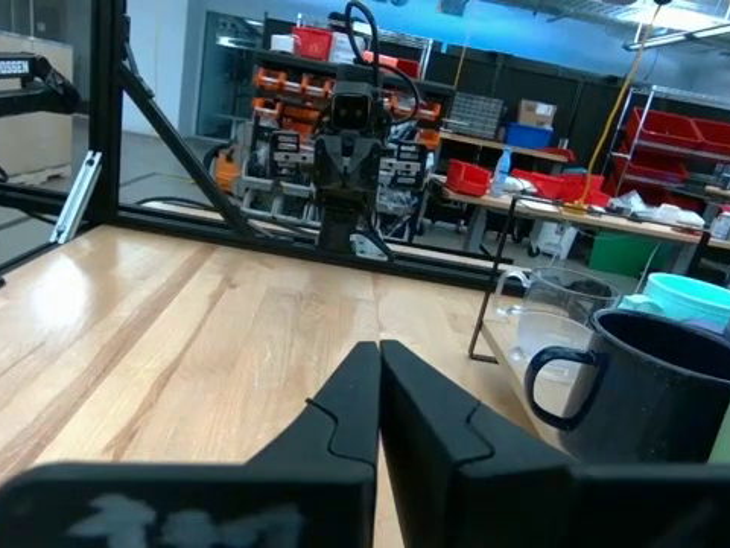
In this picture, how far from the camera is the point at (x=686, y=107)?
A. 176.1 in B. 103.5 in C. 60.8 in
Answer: A
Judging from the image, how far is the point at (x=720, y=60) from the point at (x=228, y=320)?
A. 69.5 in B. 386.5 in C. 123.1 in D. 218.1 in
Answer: D
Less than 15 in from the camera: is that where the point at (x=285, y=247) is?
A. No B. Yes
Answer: A
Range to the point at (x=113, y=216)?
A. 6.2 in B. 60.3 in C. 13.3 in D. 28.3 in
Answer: D
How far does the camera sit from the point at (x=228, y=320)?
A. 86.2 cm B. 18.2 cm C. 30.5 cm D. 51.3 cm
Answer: D
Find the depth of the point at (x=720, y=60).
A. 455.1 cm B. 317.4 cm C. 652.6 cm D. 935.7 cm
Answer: A
